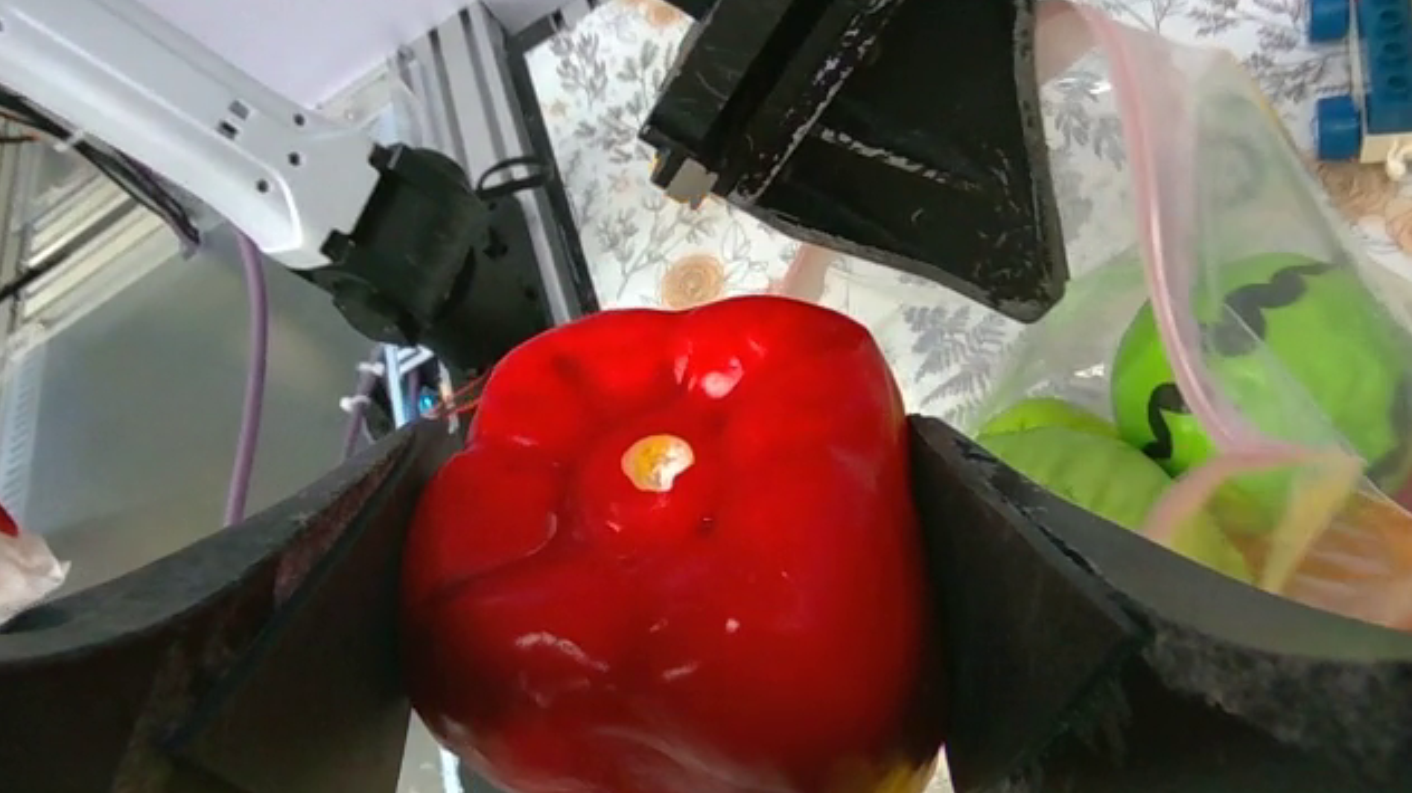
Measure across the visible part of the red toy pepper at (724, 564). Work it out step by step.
True size ≈ 6.2 cm
Edge pixels: (404, 583), (922, 553)
Size in the image = √((922 − 404)² + (583 − 553)²) = 519 px
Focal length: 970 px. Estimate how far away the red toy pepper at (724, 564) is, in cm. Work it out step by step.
Depth = focal length × true size ÷ size in the image = 970 × 6.2 ÷ 519 = 11.6 cm
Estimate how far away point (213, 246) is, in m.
0.76
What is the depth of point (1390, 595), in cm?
26.3
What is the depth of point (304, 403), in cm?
62.7
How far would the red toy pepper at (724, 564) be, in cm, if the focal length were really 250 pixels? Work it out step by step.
Depth = focal length × true size ÷ size in the image = 250 × 6.2 ÷ 519 = 3.0 cm
